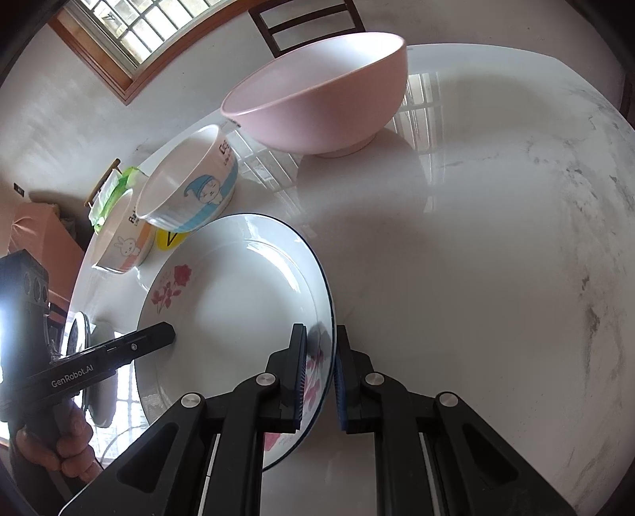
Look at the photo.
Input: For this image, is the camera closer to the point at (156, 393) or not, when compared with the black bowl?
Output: There isn't a black bowl in this view.
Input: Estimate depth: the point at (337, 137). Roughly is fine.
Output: Seen from the camera, the point at (337, 137) lies at a depth of 14 cm.
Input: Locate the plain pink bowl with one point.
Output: (321, 99)
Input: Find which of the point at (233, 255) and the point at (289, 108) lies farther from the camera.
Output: Of the pair the point at (233, 255) and the point at (289, 108), the one farther out is the point at (233, 255).
